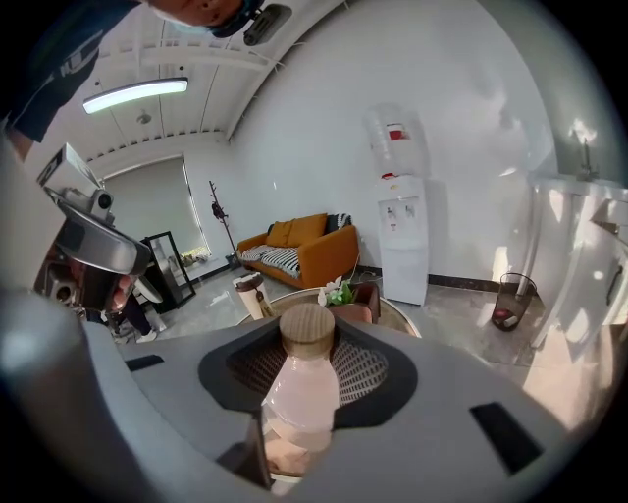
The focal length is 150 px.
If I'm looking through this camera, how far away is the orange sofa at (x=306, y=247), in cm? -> From where the picture was taken, the orange sofa at (x=306, y=247) is about 104 cm away.
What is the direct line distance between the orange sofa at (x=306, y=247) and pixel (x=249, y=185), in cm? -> The 3D distance between the orange sofa at (x=306, y=247) and pixel (x=249, y=185) comes to 231 cm.
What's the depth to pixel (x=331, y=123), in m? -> Relative to the camera, pixel (x=331, y=123) sits at a depth of 1.15 m.
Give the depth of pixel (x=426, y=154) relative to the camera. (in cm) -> The distance between the lens and pixel (x=426, y=154) is 75 cm.
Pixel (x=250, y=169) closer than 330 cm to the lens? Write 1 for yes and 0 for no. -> 1
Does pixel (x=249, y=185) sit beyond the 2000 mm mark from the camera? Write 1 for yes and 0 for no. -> 1
